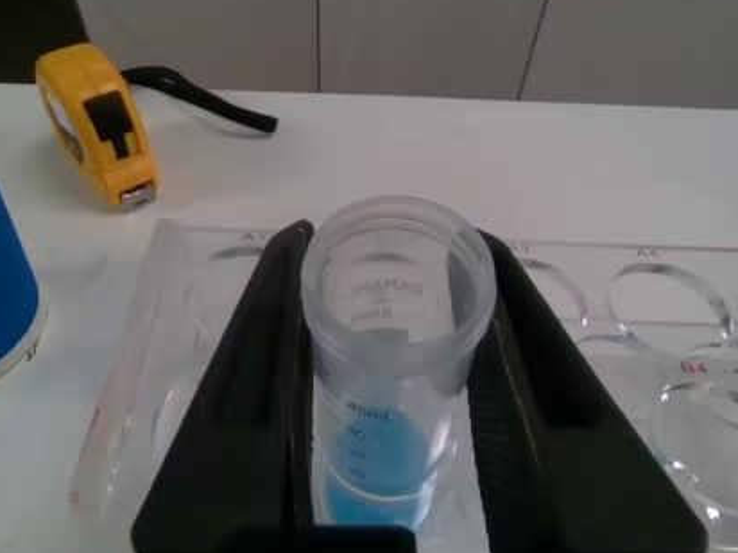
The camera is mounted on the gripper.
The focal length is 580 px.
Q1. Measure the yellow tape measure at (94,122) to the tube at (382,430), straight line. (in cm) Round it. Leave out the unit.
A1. 19

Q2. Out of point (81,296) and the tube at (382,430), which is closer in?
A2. tube at (382,430)

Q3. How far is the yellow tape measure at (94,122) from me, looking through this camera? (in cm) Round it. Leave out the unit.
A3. 23

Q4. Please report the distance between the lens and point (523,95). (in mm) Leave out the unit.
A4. 1127

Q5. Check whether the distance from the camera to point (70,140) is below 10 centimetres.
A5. nope

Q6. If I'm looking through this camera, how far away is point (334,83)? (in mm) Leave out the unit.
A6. 1127

